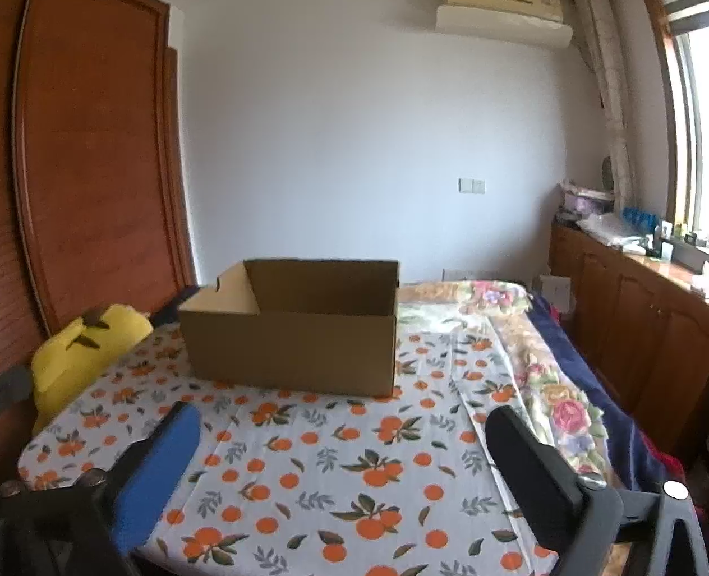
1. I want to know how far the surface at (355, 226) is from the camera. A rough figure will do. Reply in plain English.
Close to 223 centimeters.
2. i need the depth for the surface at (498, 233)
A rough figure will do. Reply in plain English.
I'd estimate 213 centimeters.
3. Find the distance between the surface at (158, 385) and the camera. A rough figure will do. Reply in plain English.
The surface at (158, 385) sits about 46 centimeters away.
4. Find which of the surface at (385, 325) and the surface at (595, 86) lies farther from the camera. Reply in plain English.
I think the surface at (595, 86).
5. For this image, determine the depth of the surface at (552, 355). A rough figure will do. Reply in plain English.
Roughly 95 centimeters.
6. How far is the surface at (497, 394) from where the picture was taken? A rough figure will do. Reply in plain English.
The camera is 44 centimeters from the surface at (497, 394).
